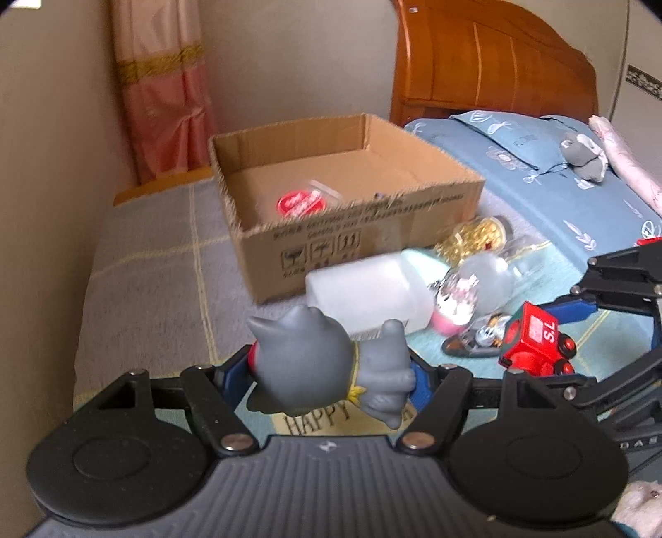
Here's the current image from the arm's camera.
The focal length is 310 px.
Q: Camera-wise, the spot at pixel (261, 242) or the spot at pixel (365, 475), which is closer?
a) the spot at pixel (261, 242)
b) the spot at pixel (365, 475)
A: b
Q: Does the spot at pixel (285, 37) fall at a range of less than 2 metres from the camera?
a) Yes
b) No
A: a
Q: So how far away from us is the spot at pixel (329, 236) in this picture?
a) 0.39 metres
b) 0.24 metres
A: b
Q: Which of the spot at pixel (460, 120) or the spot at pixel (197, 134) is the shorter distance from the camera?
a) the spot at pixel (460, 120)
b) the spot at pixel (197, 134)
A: b
